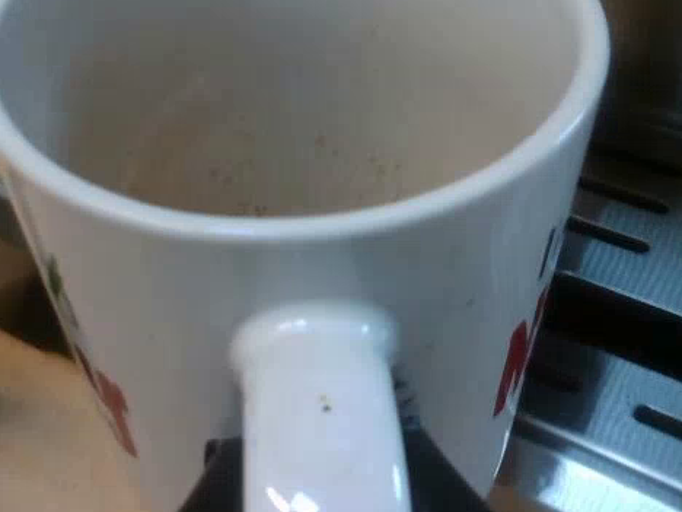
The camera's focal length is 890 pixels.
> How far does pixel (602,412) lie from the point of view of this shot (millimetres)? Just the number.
202
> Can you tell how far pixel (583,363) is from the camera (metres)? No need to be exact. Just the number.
0.21
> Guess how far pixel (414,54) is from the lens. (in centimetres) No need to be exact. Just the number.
16
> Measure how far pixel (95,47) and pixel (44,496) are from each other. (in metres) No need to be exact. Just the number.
0.16
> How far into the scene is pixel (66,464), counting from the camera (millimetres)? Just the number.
262
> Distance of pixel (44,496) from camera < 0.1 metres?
No
